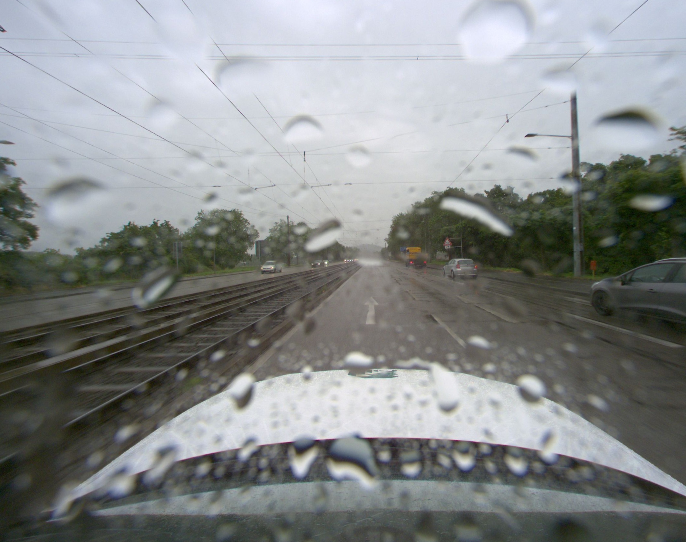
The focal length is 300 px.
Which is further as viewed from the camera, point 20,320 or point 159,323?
point 20,320

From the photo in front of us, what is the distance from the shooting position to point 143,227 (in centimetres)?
3223

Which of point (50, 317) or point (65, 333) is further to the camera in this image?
point (50, 317)

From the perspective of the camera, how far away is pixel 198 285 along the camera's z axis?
72.7ft

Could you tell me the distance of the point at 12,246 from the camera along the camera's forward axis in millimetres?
22007

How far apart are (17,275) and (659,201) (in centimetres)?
3296

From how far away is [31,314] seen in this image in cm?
1101

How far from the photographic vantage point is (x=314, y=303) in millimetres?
9735

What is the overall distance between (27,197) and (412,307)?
25784mm

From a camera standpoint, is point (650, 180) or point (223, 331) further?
point (650, 180)

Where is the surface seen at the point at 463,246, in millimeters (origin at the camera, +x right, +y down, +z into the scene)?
(15970, -3203, 38032)

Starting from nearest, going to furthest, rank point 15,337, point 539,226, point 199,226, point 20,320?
point 15,337 < point 20,320 < point 539,226 < point 199,226

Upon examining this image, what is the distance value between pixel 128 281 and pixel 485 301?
29.6 m

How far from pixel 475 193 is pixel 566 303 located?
138 ft

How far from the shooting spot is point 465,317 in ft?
23.5

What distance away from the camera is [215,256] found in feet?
196

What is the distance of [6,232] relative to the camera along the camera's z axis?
69.3 ft

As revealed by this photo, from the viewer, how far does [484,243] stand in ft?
94.8

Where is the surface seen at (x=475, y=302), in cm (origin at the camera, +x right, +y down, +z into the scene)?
(440, 101, 955)

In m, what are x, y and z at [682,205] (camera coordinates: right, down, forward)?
(11.97, -2.29, 9.43)

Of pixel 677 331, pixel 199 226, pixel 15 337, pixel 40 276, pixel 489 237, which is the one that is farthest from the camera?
pixel 199 226

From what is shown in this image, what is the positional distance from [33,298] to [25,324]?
11.7 m

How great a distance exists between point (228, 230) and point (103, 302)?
6890 cm
